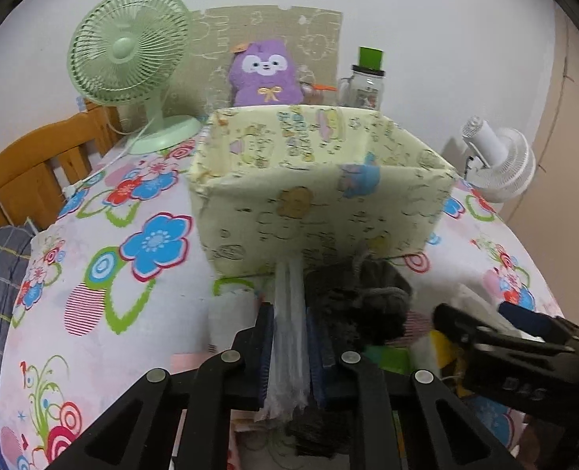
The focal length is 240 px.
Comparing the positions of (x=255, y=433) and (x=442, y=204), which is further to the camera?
(x=442, y=204)

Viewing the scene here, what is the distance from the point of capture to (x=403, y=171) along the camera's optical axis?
14.4 cm

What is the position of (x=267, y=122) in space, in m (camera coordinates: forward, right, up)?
(0.246, -0.024, 0.124)

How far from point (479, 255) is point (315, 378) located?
27.0 centimetres

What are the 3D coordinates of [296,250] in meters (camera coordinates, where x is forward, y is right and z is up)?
(0.178, 0.005, -0.011)

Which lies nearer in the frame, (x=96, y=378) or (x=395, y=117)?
(x=96, y=378)

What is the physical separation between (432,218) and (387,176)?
7.3 cm

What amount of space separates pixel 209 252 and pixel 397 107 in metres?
0.68

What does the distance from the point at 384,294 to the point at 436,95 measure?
2.456ft

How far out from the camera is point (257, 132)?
251mm

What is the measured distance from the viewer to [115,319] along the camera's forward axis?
0.16 m

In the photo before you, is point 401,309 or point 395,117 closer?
point 401,309

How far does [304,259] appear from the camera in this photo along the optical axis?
18.7 cm

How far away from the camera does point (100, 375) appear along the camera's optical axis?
12.2 centimetres

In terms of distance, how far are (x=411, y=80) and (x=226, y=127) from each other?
1.988 feet

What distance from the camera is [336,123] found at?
260 mm

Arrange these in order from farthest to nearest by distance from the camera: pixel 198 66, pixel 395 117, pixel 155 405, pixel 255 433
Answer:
pixel 395 117
pixel 198 66
pixel 255 433
pixel 155 405

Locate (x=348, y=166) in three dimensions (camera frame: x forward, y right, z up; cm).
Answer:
(13.8, 3.5, 4.1)

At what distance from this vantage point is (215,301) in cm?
16.4

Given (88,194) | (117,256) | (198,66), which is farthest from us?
(198,66)

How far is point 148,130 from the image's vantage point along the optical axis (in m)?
0.40

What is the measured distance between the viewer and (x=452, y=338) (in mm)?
106

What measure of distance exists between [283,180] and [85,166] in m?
0.70
